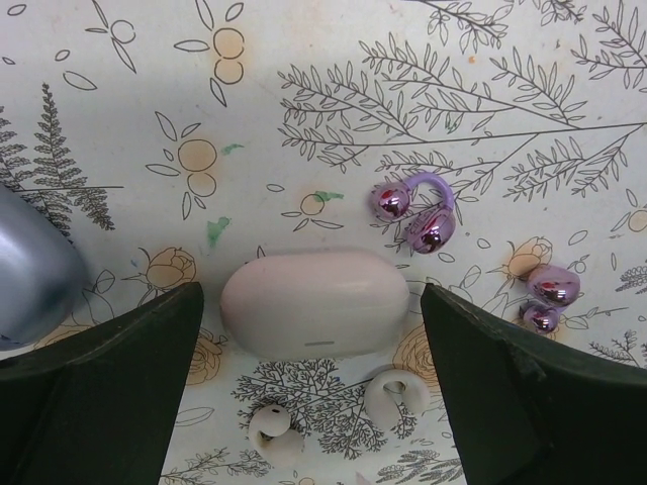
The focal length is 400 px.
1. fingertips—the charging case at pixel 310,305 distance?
Around 1.7cm
